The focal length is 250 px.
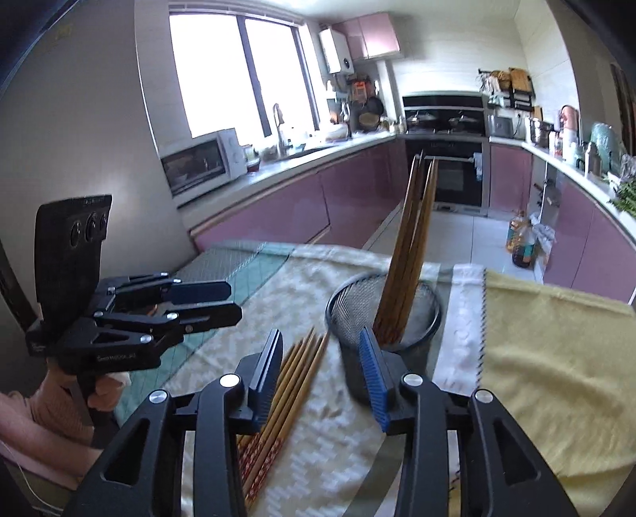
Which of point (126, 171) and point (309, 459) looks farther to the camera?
point (126, 171)

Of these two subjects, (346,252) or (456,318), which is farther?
(346,252)

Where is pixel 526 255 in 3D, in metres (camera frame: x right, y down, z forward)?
(1.429, -0.136, 1.239)

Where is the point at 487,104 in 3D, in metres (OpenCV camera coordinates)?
(1.711, -1.743, 1.583)

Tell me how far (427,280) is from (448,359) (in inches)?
5.45

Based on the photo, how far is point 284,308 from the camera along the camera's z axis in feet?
1.16

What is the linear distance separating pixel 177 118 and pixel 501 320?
1.51 meters

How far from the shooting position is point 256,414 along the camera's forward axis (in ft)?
0.23

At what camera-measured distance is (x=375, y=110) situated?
2.29 meters

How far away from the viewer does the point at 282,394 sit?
233mm

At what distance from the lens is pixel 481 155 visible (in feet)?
5.38

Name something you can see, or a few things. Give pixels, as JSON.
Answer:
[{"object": "black mesh holder", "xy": [355, 309]}, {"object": "yellow cloth", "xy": [557, 358]}]

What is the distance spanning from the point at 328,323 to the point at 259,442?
0.14 metres

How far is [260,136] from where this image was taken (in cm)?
161.7

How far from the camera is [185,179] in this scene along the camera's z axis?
79.5 centimetres

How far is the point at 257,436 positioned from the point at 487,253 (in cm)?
190.3

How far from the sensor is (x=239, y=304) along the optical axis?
1.256ft
